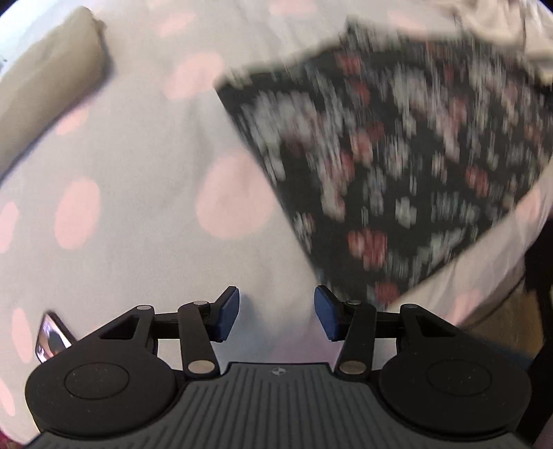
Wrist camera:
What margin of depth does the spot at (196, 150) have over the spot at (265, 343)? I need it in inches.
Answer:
approximately 1.4 in
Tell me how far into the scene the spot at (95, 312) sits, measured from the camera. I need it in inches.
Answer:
approximately 6.9 in
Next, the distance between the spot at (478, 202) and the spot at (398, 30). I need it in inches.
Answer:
approximately 11.2 in
